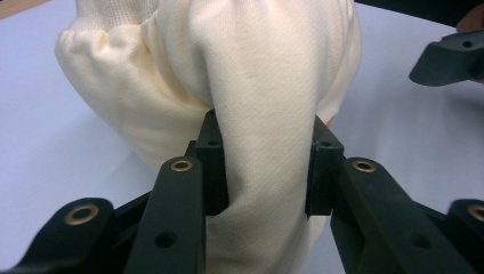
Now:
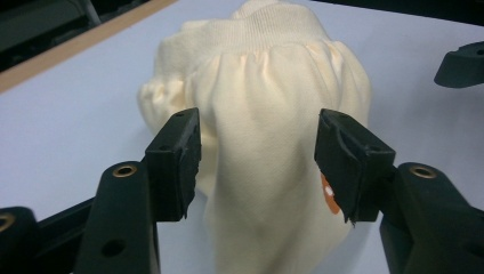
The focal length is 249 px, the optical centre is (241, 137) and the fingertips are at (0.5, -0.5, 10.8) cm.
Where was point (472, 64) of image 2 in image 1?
[455, 58]
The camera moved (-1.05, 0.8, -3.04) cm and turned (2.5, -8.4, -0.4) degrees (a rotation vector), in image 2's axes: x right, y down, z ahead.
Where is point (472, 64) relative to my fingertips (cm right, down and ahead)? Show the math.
In image 1: (455, 58)
Lens distortion: small
With the camera's turn undone = (455, 58) rotated by (-2.5, 8.4, 0.4) degrees = (525, 60)
Parallax in x = 525 - 472 = 53 px
Pixels from centre = 525 - 241 = 284 px
Depth = (focal length · move right - pixels from centre · move ahead) / parallax = (249 · (-1.05) - 284 · (-3.04)) / 53 = (-261.45 - (-863.36)) / 53 = 601.91 / 53 = 11.4 cm
Right of the camera = (x - centre x) · depth / focal length = (472 - 241) · 11.4 / 249 = 10.6 cm
Down from the camera = (y - centre y) · depth / focal length = (64 - 137) · 11.4 / 249 = -3.3 cm
From the fingertips = (right, down, depth) - fingertips = (10.6, -3.3, 11.4) - (0.5, -0.5, 10.8) = (10.1, -2.8, 0.6) cm
Between the fingers? no
